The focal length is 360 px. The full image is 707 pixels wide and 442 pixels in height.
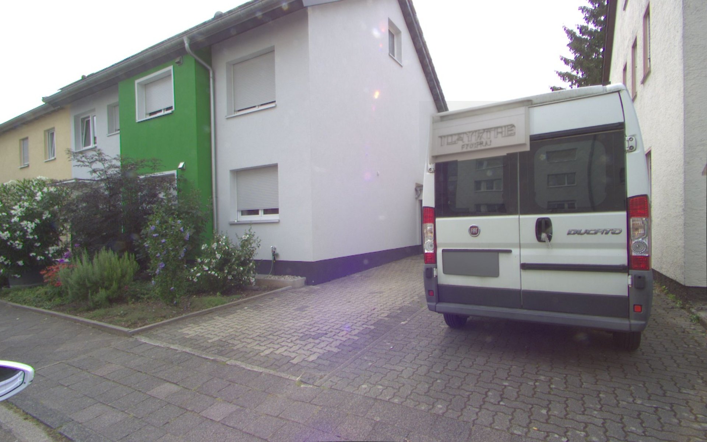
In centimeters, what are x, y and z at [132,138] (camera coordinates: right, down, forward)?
(-653, -253, 1066)

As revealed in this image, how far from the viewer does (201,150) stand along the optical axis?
365 inches

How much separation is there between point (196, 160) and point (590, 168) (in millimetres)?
8614

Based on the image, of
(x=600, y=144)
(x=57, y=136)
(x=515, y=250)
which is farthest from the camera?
(x=57, y=136)

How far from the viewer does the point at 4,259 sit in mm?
7773

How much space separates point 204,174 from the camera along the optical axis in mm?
9315

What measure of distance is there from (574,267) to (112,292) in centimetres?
706

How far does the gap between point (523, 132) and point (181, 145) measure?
8724 mm

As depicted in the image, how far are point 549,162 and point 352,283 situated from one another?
18.3 ft

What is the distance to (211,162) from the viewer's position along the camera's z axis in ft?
31.1

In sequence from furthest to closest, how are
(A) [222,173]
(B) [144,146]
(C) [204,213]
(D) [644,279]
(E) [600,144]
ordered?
(B) [144,146] → (A) [222,173] → (C) [204,213] → (E) [600,144] → (D) [644,279]

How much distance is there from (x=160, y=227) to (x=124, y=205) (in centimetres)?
282

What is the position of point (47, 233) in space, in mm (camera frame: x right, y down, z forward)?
(-7189, 123, 8489)

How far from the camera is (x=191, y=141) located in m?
9.31

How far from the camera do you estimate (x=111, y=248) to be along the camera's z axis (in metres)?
6.76

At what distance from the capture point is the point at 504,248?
11.8 ft

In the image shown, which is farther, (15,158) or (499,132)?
(15,158)

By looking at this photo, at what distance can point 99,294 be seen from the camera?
608 centimetres

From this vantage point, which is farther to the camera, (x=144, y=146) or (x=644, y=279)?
(x=144, y=146)

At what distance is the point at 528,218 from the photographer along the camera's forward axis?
344 centimetres

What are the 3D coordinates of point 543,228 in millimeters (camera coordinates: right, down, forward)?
(1768, 10, 3369)

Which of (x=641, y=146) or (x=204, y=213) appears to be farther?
(x=204, y=213)

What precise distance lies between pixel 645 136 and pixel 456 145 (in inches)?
62.5
